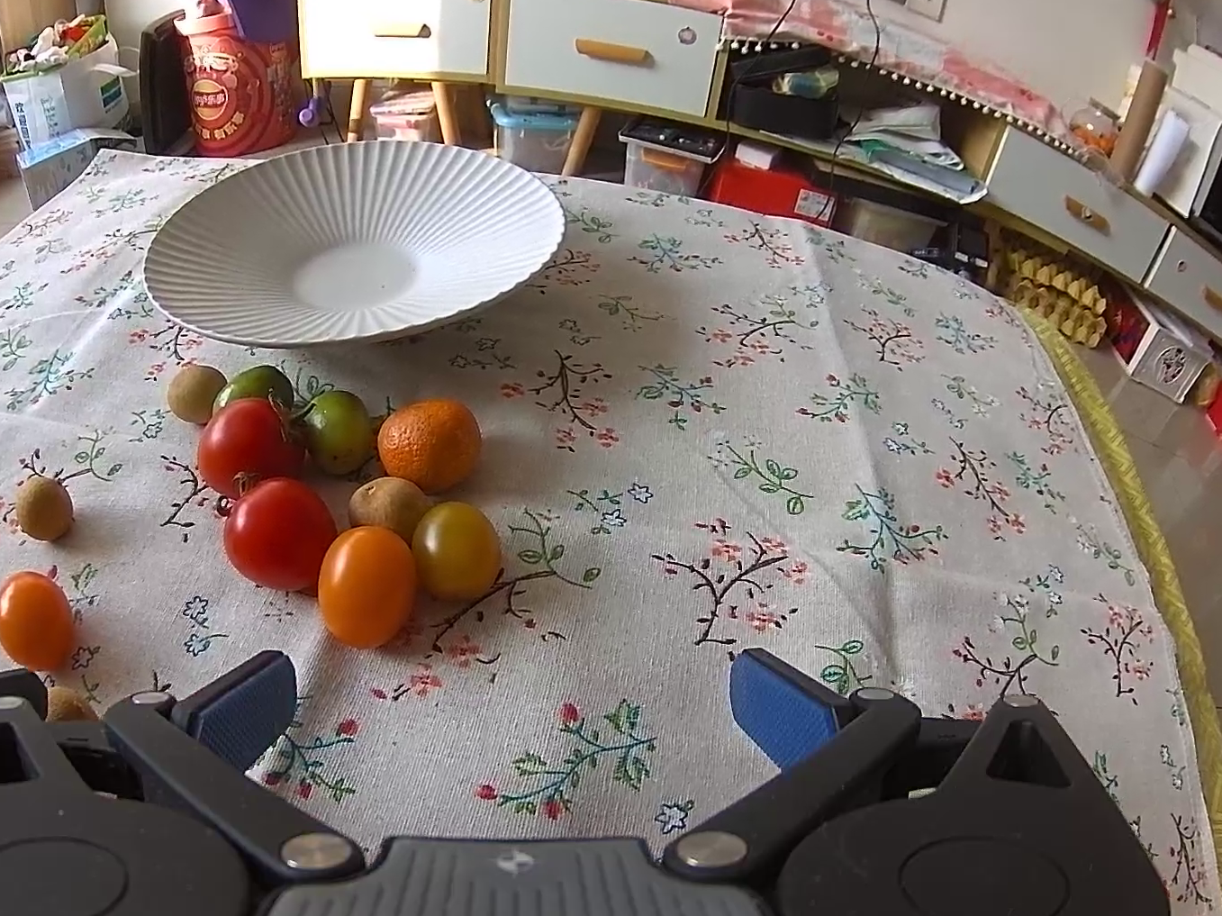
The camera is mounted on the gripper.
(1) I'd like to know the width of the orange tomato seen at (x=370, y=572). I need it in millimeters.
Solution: 30 millimeters
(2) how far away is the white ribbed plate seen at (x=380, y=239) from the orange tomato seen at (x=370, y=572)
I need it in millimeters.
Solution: 236 millimeters
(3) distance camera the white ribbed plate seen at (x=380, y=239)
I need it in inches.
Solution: 14.0 inches
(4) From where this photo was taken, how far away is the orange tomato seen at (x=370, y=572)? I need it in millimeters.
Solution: 195 millimeters
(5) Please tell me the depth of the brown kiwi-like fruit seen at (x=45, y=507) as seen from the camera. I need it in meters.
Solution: 0.214 meters
